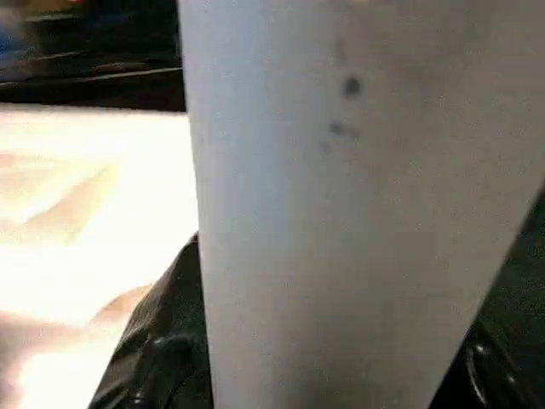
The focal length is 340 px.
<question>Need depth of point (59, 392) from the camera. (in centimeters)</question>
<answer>14.1 cm</answer>
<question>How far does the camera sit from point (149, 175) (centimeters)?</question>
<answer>27.3 cm</answer>
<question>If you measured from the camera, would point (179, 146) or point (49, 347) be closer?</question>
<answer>point (49, 347)</answer>
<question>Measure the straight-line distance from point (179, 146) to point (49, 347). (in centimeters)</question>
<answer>22.0 cm</answer>
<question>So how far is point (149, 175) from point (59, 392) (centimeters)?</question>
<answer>16.9 cm</answer>
